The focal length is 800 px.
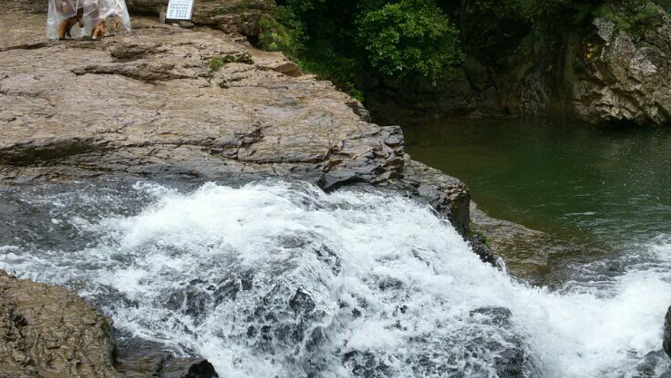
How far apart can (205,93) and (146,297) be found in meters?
5.21

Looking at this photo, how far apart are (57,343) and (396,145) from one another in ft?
19.3

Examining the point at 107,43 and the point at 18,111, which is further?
the point at 107,43

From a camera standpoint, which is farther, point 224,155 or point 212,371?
point 224,155

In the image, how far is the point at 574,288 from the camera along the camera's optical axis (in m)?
10.5

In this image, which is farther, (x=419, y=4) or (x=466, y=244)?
(x=419, y=4)

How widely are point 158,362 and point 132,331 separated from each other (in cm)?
73

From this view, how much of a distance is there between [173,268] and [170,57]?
6159 mm

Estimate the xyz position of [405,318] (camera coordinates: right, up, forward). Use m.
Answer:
(0.67, -1.23, 7.63)

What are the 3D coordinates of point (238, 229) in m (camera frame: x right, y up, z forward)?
(-0.96, -0.40, 8.15)

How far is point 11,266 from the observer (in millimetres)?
7279

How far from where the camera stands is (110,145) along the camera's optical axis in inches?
390

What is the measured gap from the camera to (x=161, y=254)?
25.5 ft

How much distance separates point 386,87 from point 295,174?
13.5m

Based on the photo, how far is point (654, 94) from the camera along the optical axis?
21.6 m

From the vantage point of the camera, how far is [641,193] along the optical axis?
15.0 m

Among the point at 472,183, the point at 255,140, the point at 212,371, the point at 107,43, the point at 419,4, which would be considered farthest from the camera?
the point at 419,4

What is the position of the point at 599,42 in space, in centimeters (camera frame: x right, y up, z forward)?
(750, 416, 2200)

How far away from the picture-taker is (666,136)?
67.8 ft

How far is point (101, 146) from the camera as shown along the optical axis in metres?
9.88

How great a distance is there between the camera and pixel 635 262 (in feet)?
37.1

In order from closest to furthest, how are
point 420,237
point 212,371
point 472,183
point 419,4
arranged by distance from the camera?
point 212,371 → point 420,237 → point 472,183 → point 419,4

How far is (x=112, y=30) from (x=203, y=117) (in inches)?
158
